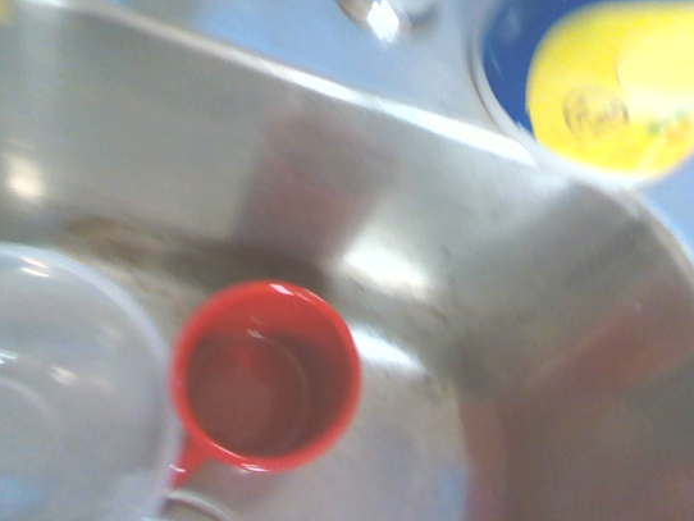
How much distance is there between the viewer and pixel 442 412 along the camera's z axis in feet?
1.383

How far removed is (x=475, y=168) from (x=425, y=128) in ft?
0.088

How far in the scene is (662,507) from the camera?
0.295m

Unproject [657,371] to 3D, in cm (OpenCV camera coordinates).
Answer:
(12.2, 4.4, 31.0)

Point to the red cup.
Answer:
[266, 378]

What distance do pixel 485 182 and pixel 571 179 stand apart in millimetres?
33

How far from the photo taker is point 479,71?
11.89 inches

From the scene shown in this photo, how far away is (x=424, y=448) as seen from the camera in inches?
16.31

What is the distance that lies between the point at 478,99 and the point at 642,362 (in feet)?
0.414

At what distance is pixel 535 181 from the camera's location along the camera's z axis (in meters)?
0.307

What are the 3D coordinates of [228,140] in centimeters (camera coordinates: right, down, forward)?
(-4.9, -5.0, 32.2)

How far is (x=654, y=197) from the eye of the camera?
308 mm

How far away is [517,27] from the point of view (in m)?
0.276

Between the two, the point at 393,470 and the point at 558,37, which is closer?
the point at 558,37

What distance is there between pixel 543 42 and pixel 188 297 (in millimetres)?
225

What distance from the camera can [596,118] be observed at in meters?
0.265
